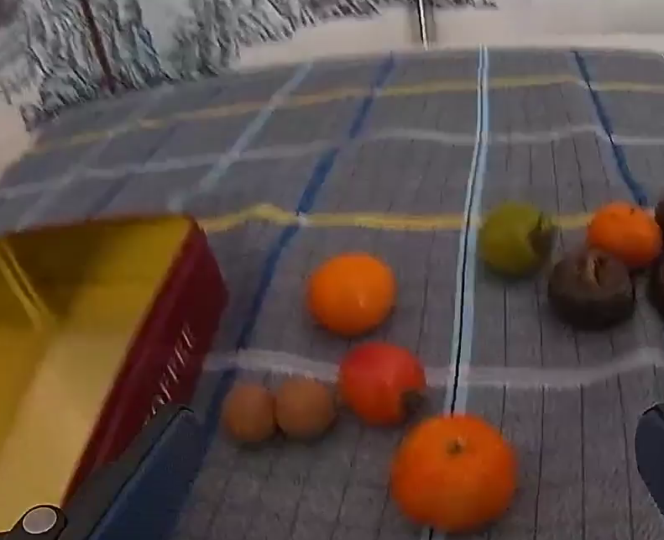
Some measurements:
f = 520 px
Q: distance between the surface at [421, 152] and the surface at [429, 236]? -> 134 millimetres
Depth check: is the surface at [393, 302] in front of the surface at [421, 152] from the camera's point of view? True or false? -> true
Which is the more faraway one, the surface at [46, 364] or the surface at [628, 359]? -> the surface at [46, 364]
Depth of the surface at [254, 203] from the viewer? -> 448 millimetres
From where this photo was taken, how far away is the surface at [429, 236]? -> 339 millimetres
